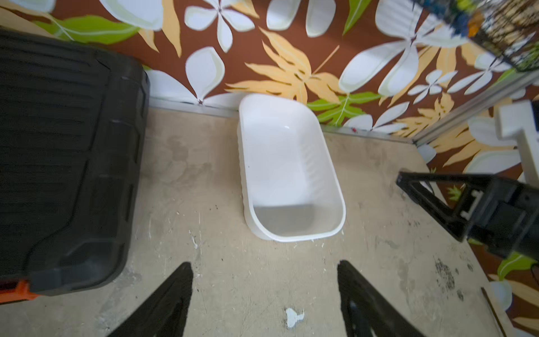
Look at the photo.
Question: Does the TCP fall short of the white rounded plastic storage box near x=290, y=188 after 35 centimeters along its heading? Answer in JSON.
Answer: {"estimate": false}

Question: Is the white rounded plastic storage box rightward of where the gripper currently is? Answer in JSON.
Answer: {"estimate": true}

